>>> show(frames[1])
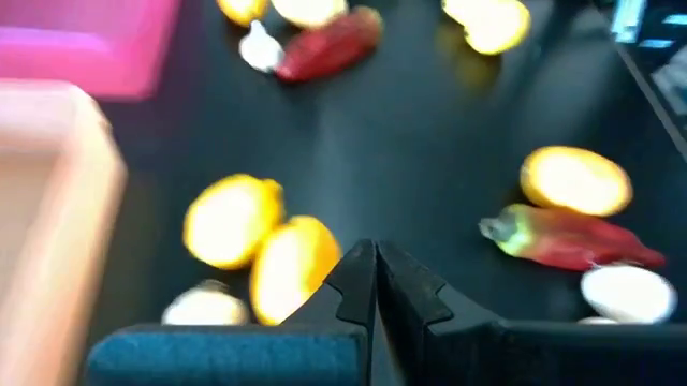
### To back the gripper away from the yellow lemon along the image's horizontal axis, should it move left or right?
left

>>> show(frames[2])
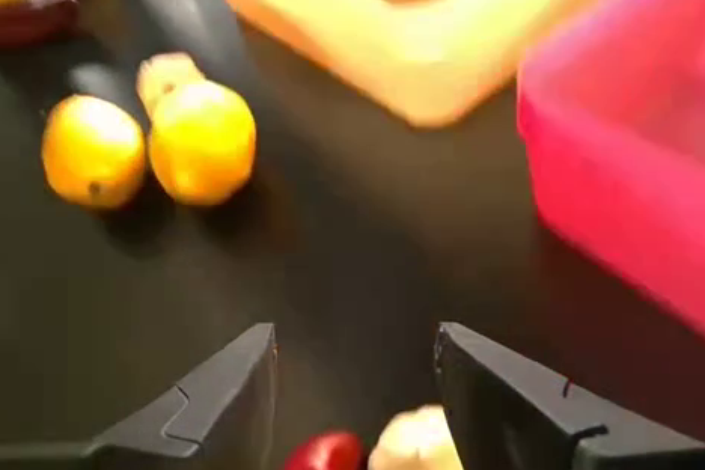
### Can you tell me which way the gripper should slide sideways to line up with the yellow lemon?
left

